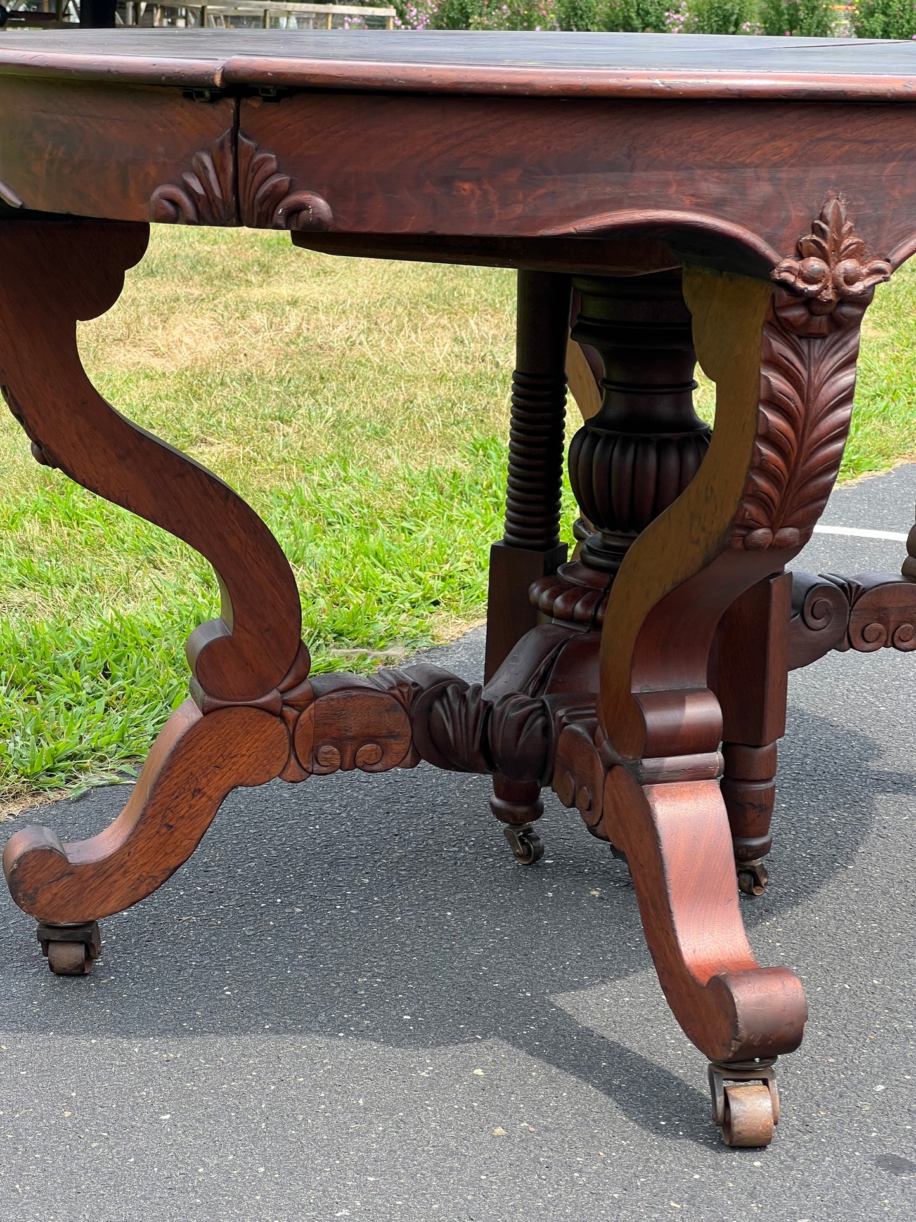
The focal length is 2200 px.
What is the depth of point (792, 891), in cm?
187.2
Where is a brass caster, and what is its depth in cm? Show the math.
Position in the image: (745, 1101)
Edges: (736, 1061), (752, 1148)
Size in pixels = √((752 − 736)² + (1148 − 1061)²) = 88 px
True size ≈ 6.0 cm
Depth = focal length × true size / size in pixels = 2200 × 6.0 / 88 = 150.0 cm
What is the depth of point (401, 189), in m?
1.35
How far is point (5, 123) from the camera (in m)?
1.45
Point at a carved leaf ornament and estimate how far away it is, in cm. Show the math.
Position in the image: (806, 383)
Edges: (772, 546), (843, 204)
Size in pixels = √((843 − 772)² + (546 − 204)²) = 349 px
True size ≈ 22.6 cm
Depth = focal length × true size / size in pixels = 2200 × 22.6 / 349 = 142.5 cm
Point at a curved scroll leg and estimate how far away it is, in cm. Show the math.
Position in the image: (678, 630)
Edges: (721, 1112), (757, 281)
Size in pixels = √((757 − 721)² + (1112 − 281)²) = 832 px
True size ≈ 57.6 cm
Depth = focal length × true size / size in pixels = 2200 × 57.6 / 832 = 152.3 cm
